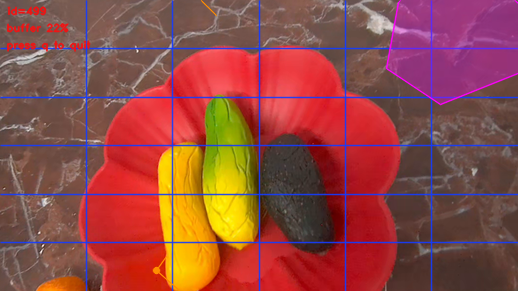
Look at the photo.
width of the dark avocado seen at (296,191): 4.8 centimeters
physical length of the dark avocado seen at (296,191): 8.7 centimeters
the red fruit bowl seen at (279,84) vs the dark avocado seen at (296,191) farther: the red fruit bowl
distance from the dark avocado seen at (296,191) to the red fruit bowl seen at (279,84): 10.8 centimeters
